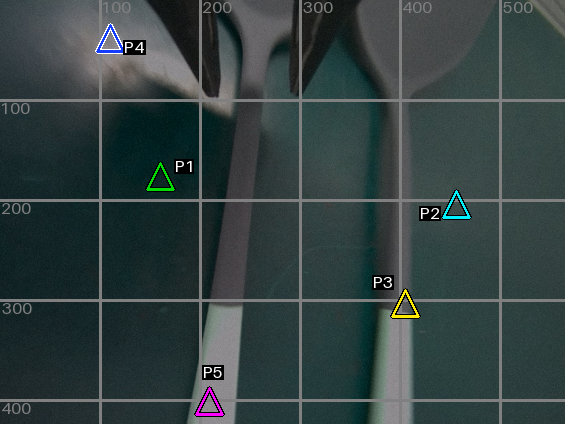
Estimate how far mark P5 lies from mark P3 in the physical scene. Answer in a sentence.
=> It's about 102 mm.
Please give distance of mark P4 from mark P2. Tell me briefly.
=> roughly 205 mm
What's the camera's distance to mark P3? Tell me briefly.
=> Close to 129 mm.
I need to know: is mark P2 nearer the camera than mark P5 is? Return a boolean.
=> False
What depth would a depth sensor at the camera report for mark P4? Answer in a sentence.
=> The camera is 89 mm from mark P4.
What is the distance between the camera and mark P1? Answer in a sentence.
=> It's 89 mm away.
